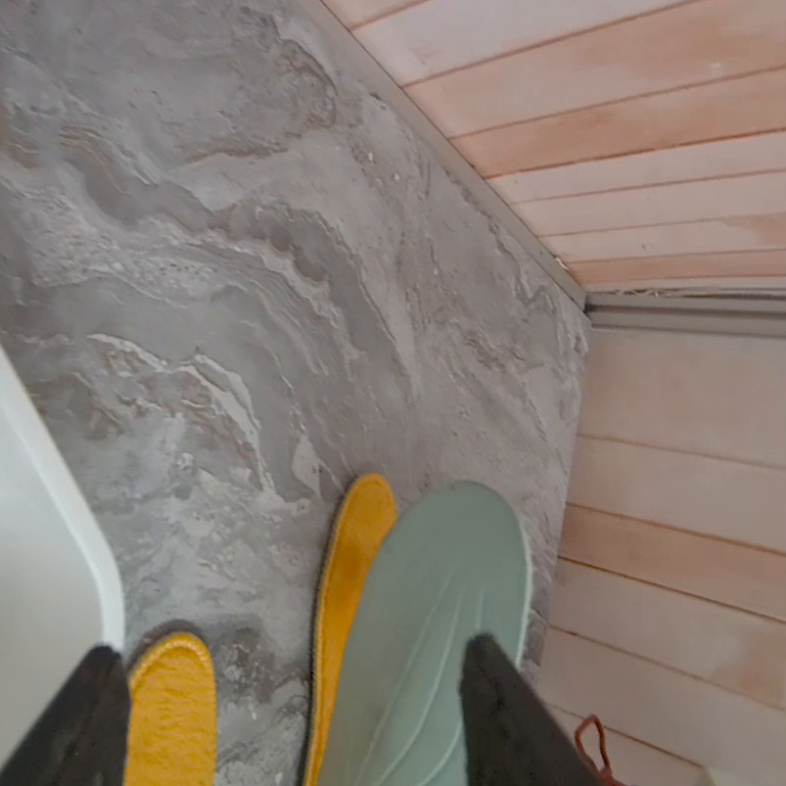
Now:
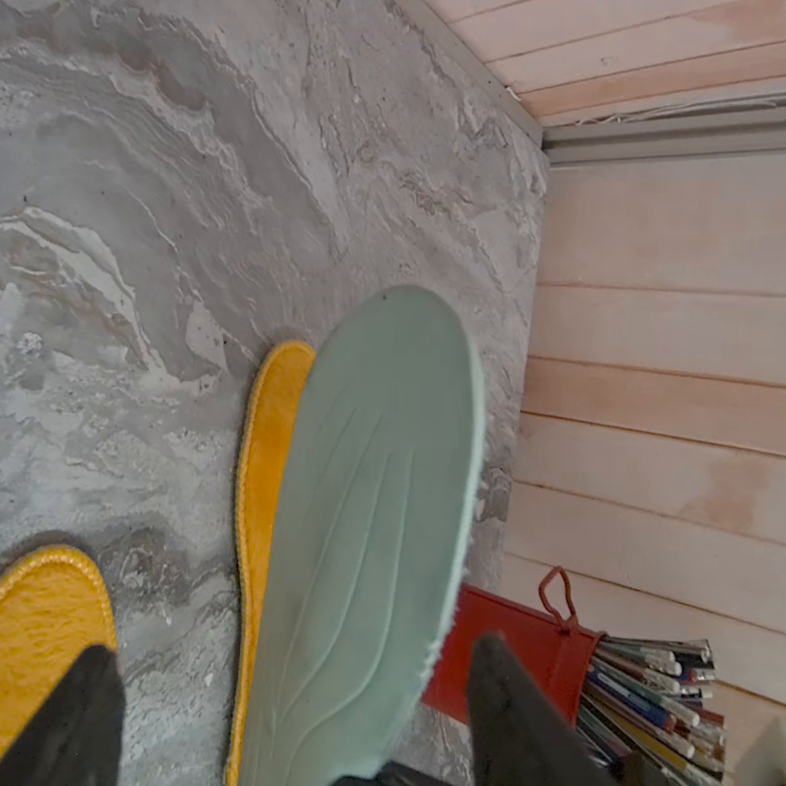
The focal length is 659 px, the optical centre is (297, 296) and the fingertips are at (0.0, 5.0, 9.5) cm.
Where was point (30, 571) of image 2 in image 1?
[165, 652]
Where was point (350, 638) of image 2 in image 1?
[429, 733]
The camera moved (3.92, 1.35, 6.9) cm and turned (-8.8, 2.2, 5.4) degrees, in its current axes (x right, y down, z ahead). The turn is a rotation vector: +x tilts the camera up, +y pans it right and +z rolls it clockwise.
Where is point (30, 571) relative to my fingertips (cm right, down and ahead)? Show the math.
Same point in image 1: (165, 652)
Lens distortion: small
Corrected for the turn = (165, 652) rotated by (8.8, -2.2, -5.4) degrees = (176, 544)
Disparity in x = 176 − 30 = 146 px
Pixels from centre = 176 − 297 = -121 px
Depth = (focal length × move right − pixels from centre × move ahead) ÷ disparity = (659 × 3.92 − (-121) × 6.9) ÷ 146 = (2583.28 − (-834.9)) ÷ 146 = 3418.18 ÷ 146 = 23.4 cm
Right of the camera ≈ -9.5 cm
Down from the camera ≈ 9.1 cm
Offset = (right, down, depth) − fingertips = (-9.5, 9.1, 23.4) − (0.0, 5.0, 9.5) = (-9.5, 4.1, 13.9) cm
Between the fingers? no
